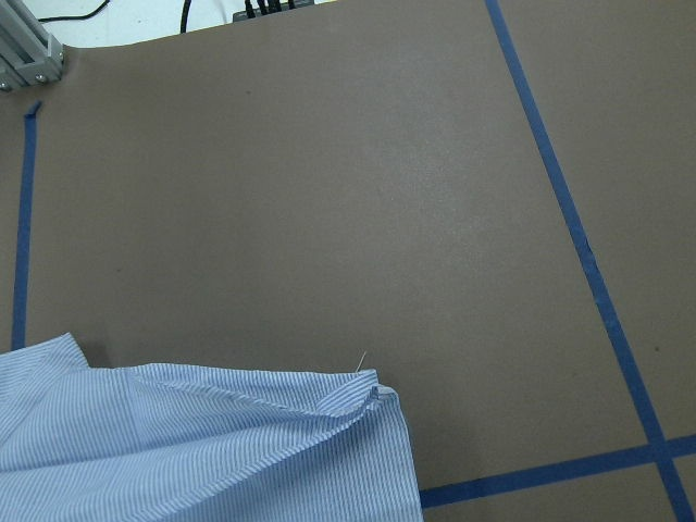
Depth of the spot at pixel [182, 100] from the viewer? Around 41.6 cm
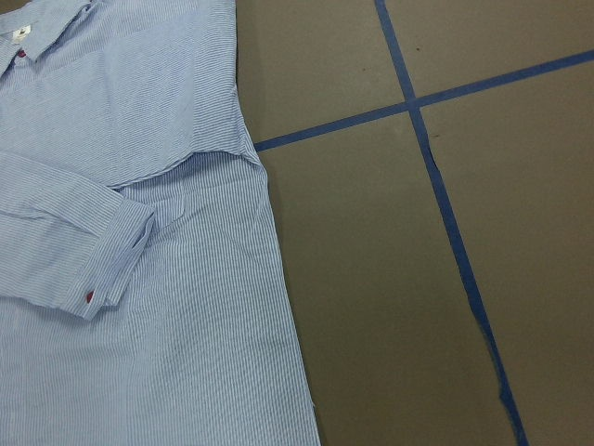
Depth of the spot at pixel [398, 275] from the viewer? Around 35.2 cm
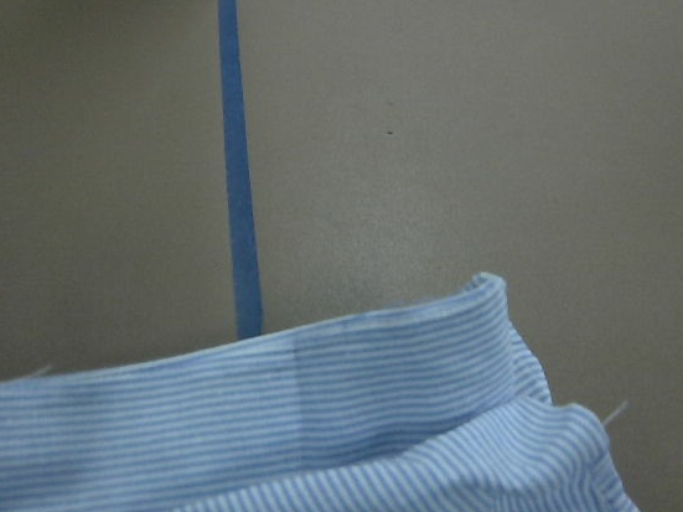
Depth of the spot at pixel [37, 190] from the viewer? Around 23.2 cm
